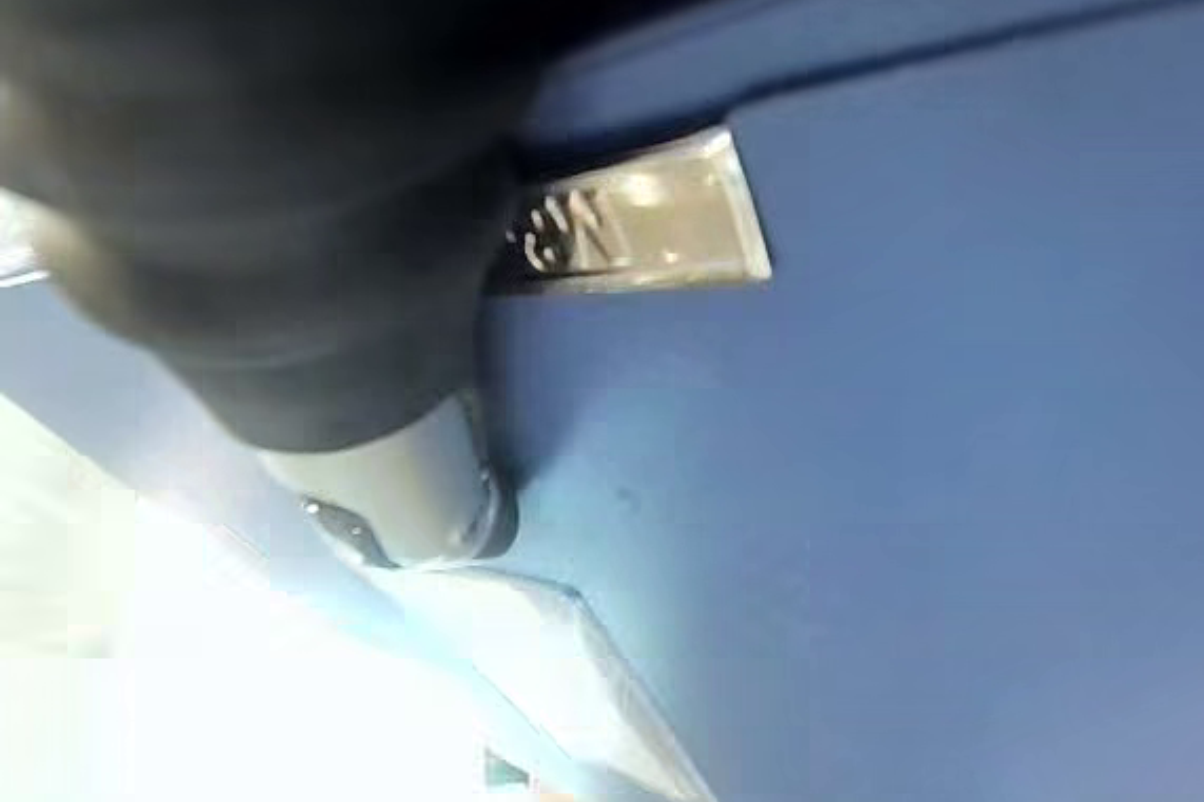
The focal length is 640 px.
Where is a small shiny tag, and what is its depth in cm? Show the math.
Location: (663, 218)
Edges: (622, 161), (631, 289)
Size in the image = sqrt((631 - 622)**2 + (289 - 161)**2) = 128 px
True size ~ 1.3 cm
Distance from the camera = focal length * true size / size in the image = 640 * 1.3 / 128 = 6.5 cm
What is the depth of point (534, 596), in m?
0.127
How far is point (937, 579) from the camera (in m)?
0.074
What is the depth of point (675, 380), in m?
0.073
